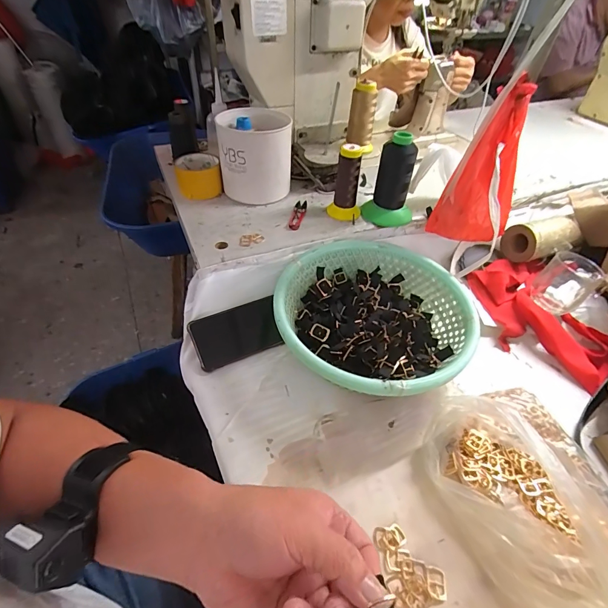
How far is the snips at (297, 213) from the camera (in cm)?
62.7
